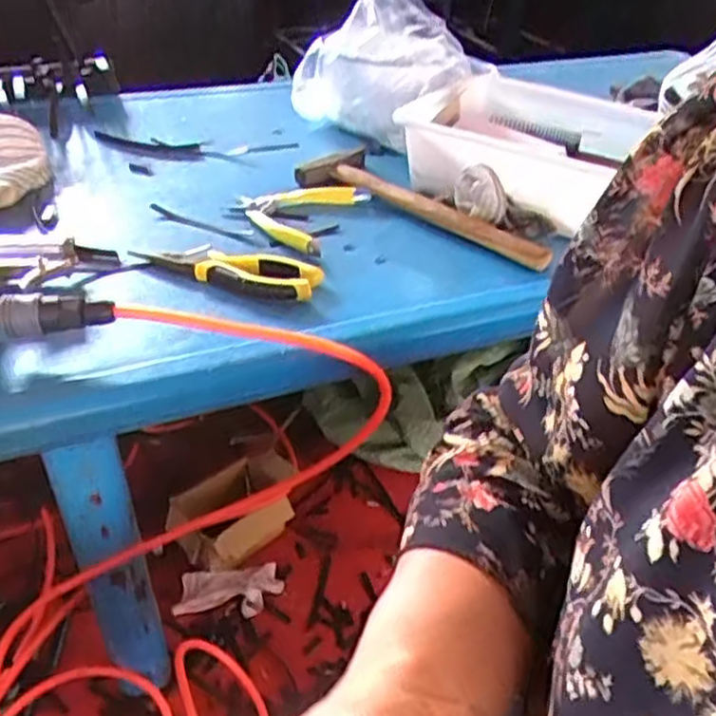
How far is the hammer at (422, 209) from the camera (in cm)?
73.3
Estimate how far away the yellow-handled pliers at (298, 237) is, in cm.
69.8
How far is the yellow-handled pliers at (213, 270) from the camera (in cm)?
61.8
